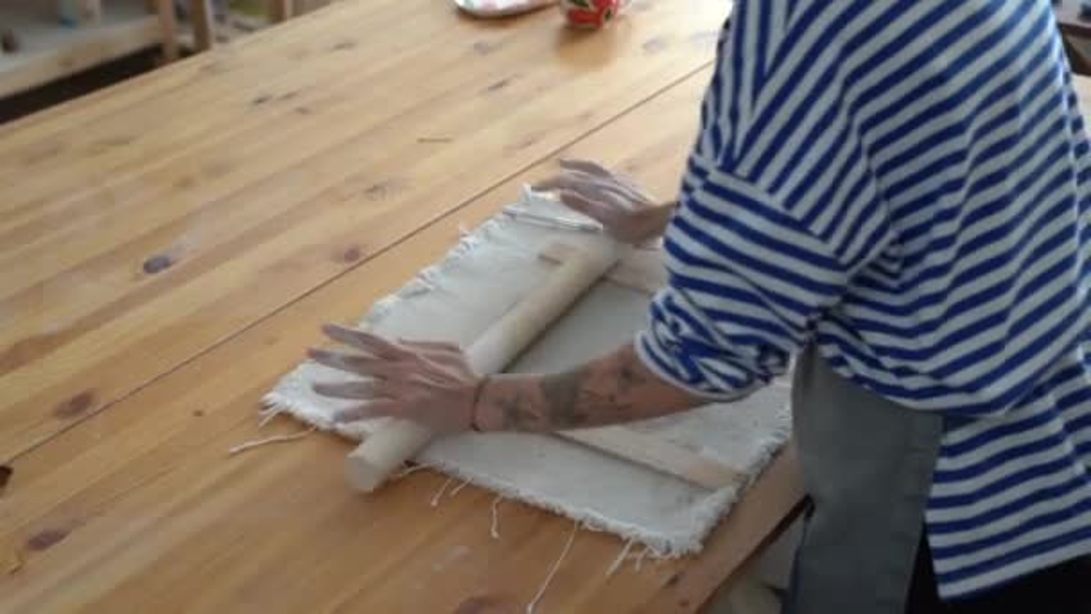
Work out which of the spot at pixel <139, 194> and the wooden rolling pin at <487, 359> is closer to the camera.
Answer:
The wooden rolling pin at <487, 359>
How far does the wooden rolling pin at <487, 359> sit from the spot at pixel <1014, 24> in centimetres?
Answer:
64 centimetres
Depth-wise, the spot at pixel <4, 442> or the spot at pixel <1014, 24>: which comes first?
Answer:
The spot at pixel <1014, 24>
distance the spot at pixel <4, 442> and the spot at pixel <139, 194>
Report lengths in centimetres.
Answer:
48 centimetres
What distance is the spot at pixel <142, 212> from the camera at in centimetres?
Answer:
223 centimetres
